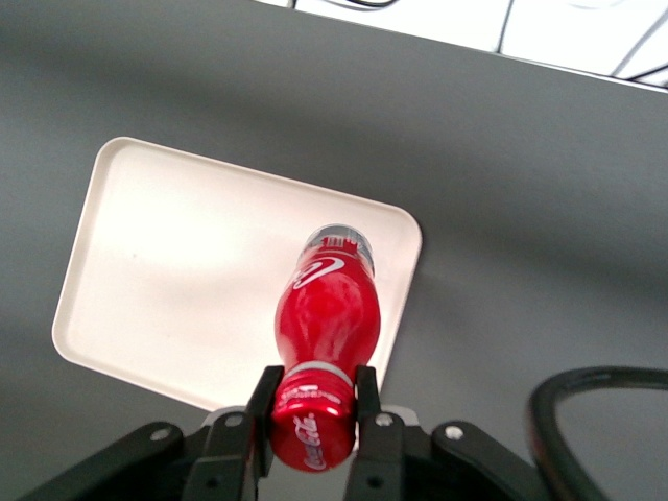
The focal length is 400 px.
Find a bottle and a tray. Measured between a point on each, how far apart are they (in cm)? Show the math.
Bottle: at (325, 308), depth ≈ 17.3 cm
Tray: at (177, 272), depth ≈ 45.6 cm
Offset across the image ≈ 17.7 cm
Depth offset = 45.6 - 17.3 = 28.3 cm
Straight-line distance = √(offset across the image² + depth offset²) = √(17.7² + 28.3²) = 33.4 cm
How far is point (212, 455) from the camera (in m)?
0.09
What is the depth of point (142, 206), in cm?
46.5
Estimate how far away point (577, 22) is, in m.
0.42
